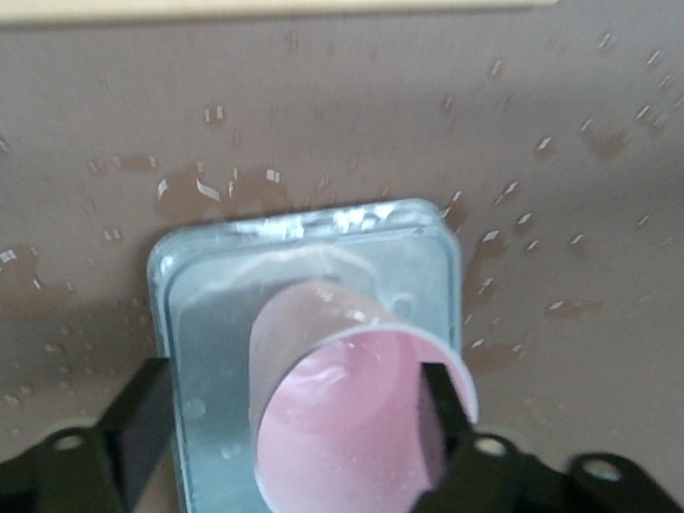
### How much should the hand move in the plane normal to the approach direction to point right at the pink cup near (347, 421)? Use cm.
right by 1.7 centimeters, then down by 4.4 centimeters

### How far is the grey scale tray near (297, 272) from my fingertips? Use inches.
roughly 3.7 inches

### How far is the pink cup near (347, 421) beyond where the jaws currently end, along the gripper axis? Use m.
roughly 0.076 meters

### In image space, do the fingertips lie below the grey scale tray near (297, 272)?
yes

